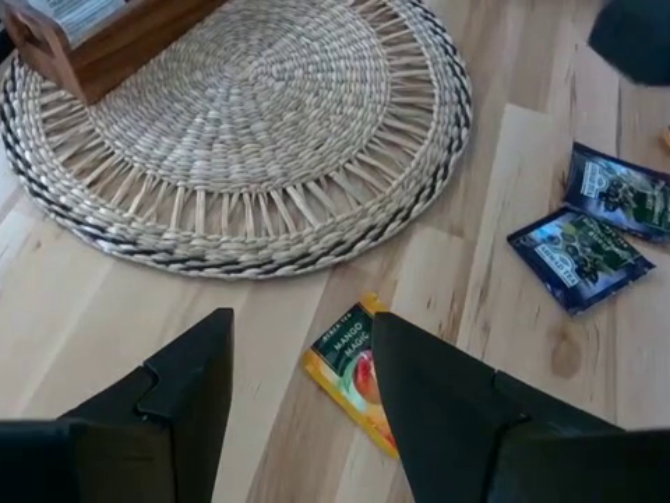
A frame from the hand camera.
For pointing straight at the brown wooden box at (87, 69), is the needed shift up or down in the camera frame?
up
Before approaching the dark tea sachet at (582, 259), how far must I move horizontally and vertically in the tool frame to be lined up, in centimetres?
20.0 centimeters right, 5.0 centimeters down
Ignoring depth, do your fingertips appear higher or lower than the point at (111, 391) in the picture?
higher
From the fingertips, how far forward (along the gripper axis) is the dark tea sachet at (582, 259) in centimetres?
approx. 18.8 centimeters
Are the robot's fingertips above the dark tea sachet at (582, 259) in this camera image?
no
